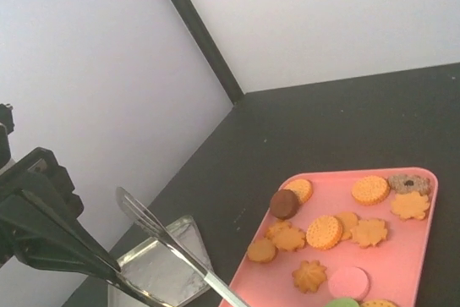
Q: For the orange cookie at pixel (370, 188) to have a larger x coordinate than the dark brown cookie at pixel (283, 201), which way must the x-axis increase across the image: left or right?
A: right
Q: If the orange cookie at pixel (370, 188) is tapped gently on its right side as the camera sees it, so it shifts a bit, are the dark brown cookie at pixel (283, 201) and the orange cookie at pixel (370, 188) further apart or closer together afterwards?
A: closer together
